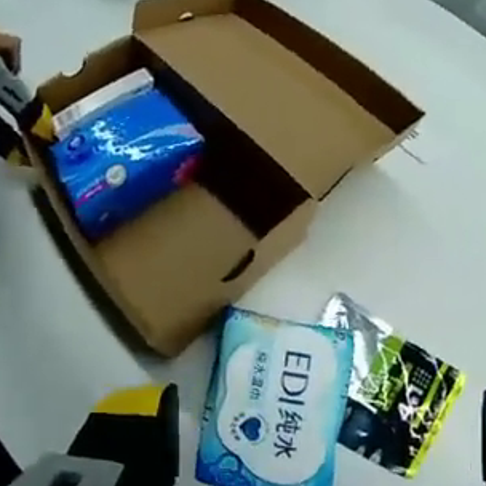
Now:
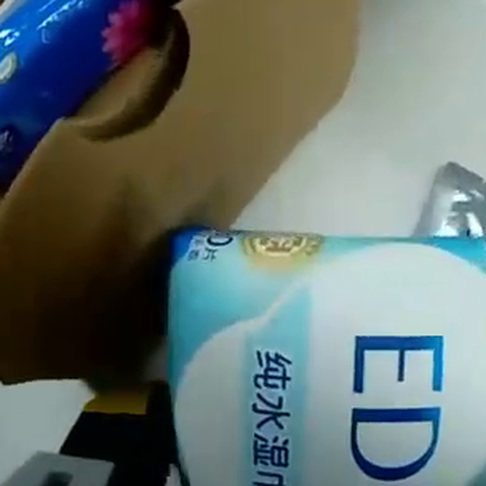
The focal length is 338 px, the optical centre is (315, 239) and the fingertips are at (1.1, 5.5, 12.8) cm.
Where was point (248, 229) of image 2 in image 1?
[250, 309]
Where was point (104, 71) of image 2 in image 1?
[168, 192]
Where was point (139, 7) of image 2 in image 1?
[195, 160]
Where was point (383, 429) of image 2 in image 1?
[291, 378]
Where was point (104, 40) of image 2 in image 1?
[174, 175]
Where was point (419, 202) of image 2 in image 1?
[321, 308]
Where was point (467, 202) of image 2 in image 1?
[344, 312]
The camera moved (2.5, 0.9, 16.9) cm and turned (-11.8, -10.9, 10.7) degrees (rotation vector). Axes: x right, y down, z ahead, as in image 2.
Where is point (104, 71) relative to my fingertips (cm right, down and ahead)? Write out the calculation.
In image 1: (168, 192)
Lens distortion: too large to triangulate
Depth ≈ 15.1 cm
Right of the camera ≈ -12.4 cm
Down from the camera ≈ -9.9 cm
Offset = (right, down, depth) − fingertips = (-12.4, -9.9, 15.1) − (1.1, 5.5, 12.8) = (-13.5, -15.4, 2.3) cm
Between the fingers? no
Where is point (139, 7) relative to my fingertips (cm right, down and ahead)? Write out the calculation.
In image 1: (195, 160)
Lens distortion: too large to triangulate
Depth ≈ 13.8 cm
Right of the camera ≈ -10.0 cm
Down from the camera ≈ -13.2 cm
Offset = (right, down, depth) − fingertips = (-10.0, -13.2, 13.8) − (1.1, 5.5, 12.8) = (-11.1, -18.7, 1.0) cm
Between the fingers? no
